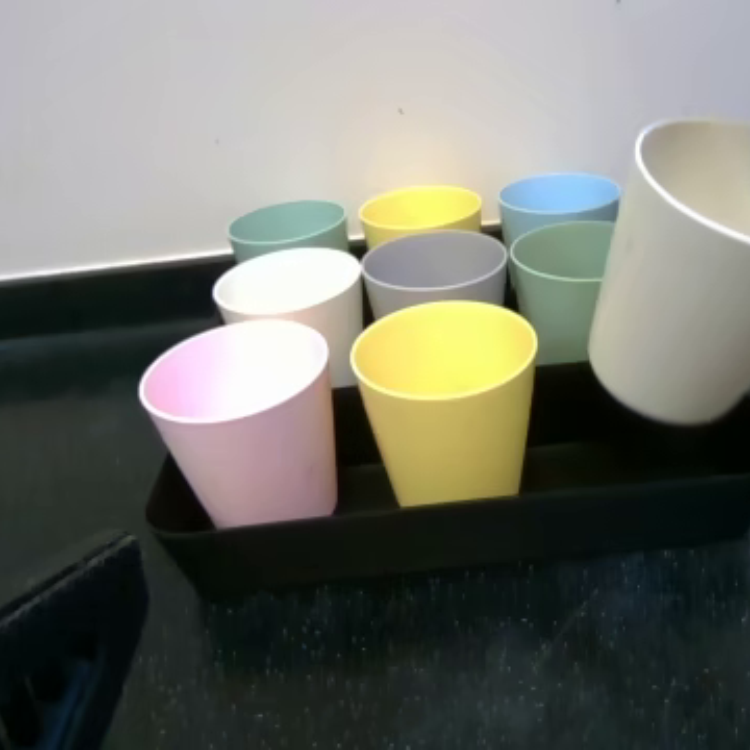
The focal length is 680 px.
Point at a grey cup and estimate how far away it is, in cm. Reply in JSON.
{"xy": [432, 267], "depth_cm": 37.8}
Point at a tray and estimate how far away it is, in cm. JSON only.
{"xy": [682, 498], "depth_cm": 26.1}
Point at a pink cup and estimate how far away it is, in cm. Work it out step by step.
Position in the image: (232, 388)
Edge pixels: (228, 325), (251, 524)
Span in the image = sqrt((251 - 228)**2 + (524 - 325)**2) = 200 px
Real span ~ 8.6 cm
Depth = focal length * real span / span in the image = 680 * 8.6 / 200 = 29.2 cm
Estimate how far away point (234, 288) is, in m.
0.351
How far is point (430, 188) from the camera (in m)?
0.437
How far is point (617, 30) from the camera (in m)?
0.427
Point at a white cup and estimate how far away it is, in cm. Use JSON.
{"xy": [732, 261], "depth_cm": 17.9}
